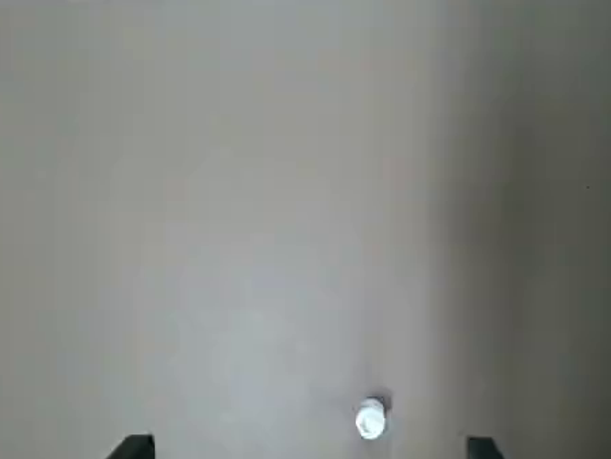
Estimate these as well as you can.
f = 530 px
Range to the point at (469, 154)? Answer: 61.5 cm
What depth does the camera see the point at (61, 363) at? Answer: 67.3 cm
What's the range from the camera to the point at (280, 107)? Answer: 64.1 cm
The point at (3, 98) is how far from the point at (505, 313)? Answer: 66.2 cm
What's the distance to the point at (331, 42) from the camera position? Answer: 63.3 cm
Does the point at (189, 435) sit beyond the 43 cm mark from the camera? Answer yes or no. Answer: yes
